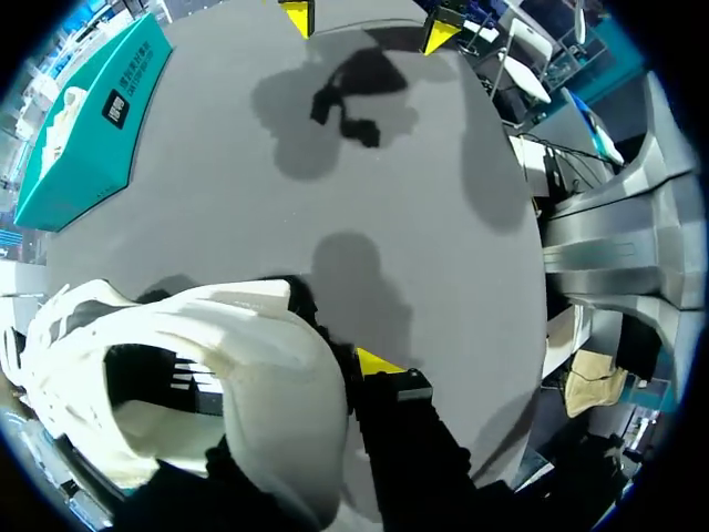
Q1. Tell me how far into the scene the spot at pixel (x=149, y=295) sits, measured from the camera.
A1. The estimated depth of the spot at pixel (x=149, y=295) from the camera is 21.2 centimeters.

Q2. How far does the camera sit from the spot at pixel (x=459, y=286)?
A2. The depth at the spot at pixel (x=459, y=286) is 25.7 centimeters.

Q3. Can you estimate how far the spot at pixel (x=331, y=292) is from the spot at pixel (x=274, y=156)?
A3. The spot at pixel (x=331, y=292) lies at a distance from the spot at pixel (x=274, y=156) of about 16.6 centimeters.

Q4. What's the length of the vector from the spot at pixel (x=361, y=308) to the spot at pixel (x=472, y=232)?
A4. As the crow flies, the spot at pixel (x=361, y=308) to the spot at pixel (x=472, y=232) is 16.7 centimeters.

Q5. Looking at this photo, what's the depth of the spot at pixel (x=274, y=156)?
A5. The spot at pixel (x=274, y=156) is at a depth of 24.0 centimeters.

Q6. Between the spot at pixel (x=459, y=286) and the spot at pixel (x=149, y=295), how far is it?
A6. distance from the spot at pixel (x=149, y=295) to the spot at pixel (x=459, y=286) is roughly 38.2 centimeters

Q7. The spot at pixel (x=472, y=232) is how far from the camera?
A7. The spot at pixel (x=472, y=232) sits 26.3 centimeters from the camera.

